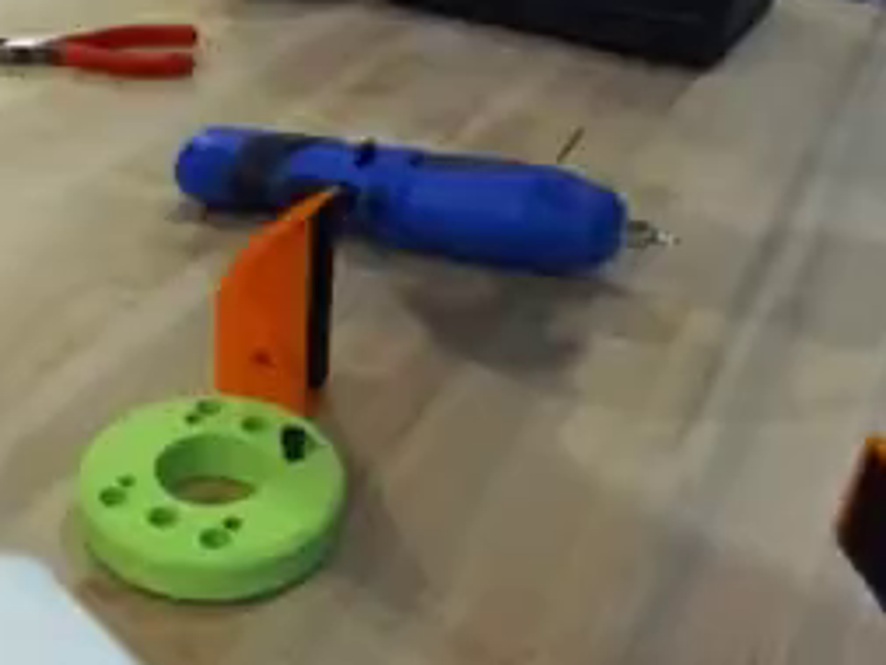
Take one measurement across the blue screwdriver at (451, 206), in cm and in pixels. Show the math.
True size ≈ 23.4 cm
Endpoints: (175, 171), (665, 234)
Size in the image = √((665 − 175)² + (234 − 171)²) = 494 px
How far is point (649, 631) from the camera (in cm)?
39.7
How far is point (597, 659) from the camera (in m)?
0.39
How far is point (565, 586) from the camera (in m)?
0.41
